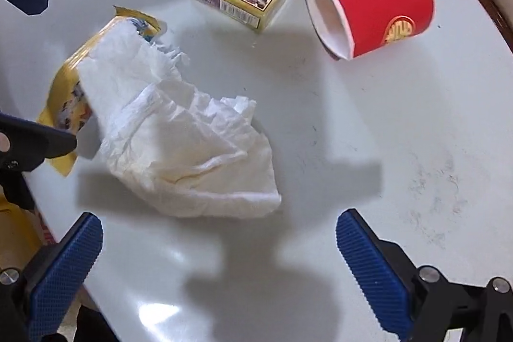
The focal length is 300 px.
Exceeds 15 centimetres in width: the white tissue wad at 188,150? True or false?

False.

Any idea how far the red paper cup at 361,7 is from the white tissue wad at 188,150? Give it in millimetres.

Estimated: 128 millimetres.

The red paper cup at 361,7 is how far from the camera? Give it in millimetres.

The camera is 148 millimetres from the red paper cup at 361,7.

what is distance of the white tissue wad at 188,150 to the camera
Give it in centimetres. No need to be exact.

14 centimetres or so.

